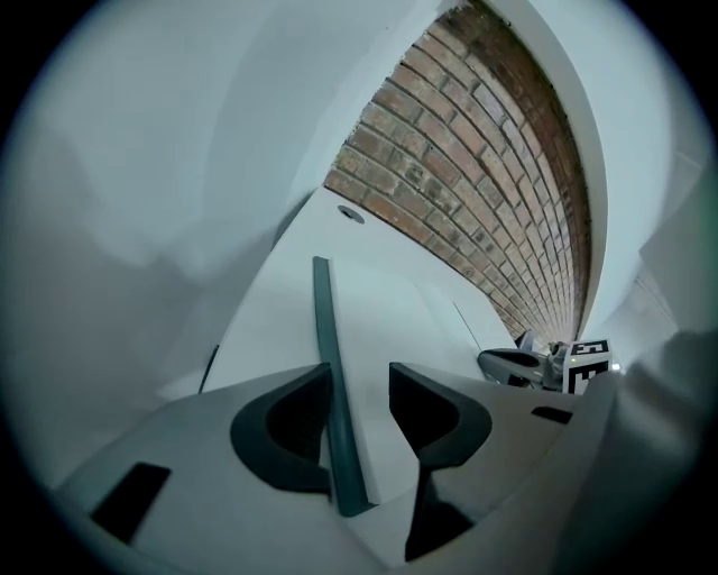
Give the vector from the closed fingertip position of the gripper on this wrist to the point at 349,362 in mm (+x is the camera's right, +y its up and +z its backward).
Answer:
(-15, -5, -12)

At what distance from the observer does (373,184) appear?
39.4cm

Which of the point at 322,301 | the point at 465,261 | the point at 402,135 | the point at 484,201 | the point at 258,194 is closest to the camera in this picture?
the point at 322,301

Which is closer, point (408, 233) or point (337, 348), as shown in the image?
point (337, 348)

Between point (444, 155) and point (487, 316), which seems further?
point (487, 316)

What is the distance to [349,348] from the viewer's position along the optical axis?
13.1cm

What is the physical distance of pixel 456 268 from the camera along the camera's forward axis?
0.60 metres

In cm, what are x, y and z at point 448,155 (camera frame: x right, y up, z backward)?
(22.7, 33.2, -34.1)

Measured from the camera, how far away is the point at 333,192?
0.40 meters

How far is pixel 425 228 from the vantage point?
483 mm

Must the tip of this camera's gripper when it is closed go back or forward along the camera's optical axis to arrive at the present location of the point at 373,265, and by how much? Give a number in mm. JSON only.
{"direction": "forward", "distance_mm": 139}

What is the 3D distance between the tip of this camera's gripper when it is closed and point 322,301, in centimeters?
6.9

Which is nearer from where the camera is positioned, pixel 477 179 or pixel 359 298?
pixel 359 298

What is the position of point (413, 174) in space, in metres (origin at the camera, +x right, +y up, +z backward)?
(0.139, 0.284, -0.378)

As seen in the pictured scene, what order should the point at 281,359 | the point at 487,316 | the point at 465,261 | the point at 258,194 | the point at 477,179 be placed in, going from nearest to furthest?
the point at 281,359 < the point at 258,194 < the point at 477,179 < the point at 487,316 < the point at 465,261

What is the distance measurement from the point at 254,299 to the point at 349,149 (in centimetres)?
40.0

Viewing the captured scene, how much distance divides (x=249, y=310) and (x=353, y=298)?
0.10m

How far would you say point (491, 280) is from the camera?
65.0 centimetres

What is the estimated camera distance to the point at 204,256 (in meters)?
0.27

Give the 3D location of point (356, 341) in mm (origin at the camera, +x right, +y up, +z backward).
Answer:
(-2, -47, -139)

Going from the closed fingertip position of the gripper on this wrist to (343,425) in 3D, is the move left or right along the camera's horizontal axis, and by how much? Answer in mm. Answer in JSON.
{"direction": "left", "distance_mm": 18}

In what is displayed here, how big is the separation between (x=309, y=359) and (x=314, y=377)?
0.03 m

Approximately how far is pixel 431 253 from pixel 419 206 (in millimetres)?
175

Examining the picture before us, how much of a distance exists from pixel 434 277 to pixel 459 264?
28.9cm

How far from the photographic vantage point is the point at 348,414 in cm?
9.4

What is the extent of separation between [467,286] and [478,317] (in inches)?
7.25

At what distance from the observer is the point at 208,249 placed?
0.848 feet
